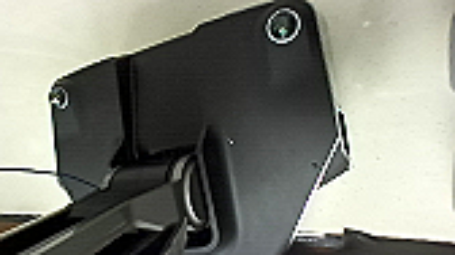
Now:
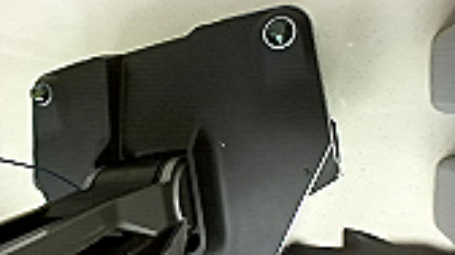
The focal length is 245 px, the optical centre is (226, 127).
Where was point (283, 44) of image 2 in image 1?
[286, 38]
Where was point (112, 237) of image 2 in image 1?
[130, 234]
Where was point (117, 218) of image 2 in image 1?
[132, 217]
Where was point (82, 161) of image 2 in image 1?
[99, 161]
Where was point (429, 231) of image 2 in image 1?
[448, 218]
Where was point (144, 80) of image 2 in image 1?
[153, 79]
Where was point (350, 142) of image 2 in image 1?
[365, 130]
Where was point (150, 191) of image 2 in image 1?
[161, 191]
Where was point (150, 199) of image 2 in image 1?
[162, 199]
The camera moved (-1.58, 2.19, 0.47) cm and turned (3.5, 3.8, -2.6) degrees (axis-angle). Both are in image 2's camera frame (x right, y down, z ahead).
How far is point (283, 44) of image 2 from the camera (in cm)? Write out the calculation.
Same point in image 1: (286, 38)
Lens distortion: small
Corrected for the turn = (286, 38) rotated by (-3.5, -3.8, 2.6) degrees = (272, 58)
Disparity in y = 58 - 44 = 14 px
Pixels from centre = 58 - 127 = -69 px
Depth = (focal length * move down - pixels from centre * move ahead) / disparity = (245 * 2.19 - (-69) * 0.47) / 14 = (536.55 - (-32.43)) / 14 = 568.98 / 14 = 40.6 cm
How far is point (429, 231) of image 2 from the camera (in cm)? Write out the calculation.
Same point in image 1: (448, 218)
Lens distortion: small
Corrected for the turn = (448, 218) rotated by (-3.5, -3.8, 2.6) degrees = (421, 239)
Disparity in x = 421 - 429 = -8 px, too small to triangulate
Estimated depth: about 60.1 cm
